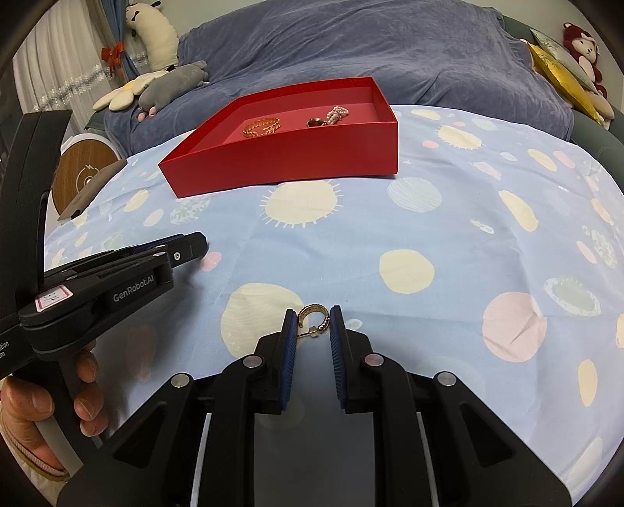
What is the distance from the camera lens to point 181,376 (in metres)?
0.06

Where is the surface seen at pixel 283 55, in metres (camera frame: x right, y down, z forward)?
(-0.140, -0.964, 0.876)

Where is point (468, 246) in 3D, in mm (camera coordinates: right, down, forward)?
(108, -5, 140)

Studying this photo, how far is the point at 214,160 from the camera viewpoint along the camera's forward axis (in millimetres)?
202

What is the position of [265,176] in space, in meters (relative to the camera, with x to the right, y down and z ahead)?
(-0.044, -0.071, 0.214)

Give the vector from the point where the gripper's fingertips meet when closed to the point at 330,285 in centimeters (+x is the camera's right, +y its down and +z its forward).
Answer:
(1.0, -1.7, 1.2)

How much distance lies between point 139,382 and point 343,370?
139 millimetres

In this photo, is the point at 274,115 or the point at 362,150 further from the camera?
the point at 274,115

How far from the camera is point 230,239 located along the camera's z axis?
0.18 metres

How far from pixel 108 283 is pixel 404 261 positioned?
0.16m

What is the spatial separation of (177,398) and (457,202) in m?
0.21

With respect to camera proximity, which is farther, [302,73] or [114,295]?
[302,73]

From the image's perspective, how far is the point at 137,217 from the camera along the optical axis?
9.50 inches

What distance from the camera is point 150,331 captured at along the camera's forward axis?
13.6 cm

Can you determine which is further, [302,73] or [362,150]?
[302,73]

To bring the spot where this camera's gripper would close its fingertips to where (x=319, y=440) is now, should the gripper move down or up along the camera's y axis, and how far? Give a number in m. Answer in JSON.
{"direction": "down", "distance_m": 0.050}

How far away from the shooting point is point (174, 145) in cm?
38.8

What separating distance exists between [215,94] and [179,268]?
925 mm

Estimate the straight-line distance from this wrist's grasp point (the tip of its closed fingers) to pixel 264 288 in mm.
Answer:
39

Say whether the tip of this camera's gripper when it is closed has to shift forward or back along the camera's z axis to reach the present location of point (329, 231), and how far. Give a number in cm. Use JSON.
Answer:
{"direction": "forward", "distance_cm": 4.1}

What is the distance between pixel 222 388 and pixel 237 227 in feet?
0.49

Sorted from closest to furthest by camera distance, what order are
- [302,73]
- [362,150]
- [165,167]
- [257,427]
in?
1. [257,427]
2. [362,150]
3. [165,167]
4. [302,73]

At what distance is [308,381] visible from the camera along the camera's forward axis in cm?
10.7

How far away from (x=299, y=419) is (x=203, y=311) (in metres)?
0.09

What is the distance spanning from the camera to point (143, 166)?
0.36m

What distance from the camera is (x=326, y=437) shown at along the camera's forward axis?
0.285 ft

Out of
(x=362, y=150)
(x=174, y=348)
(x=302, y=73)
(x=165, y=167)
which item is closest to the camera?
(x=174, y=348)
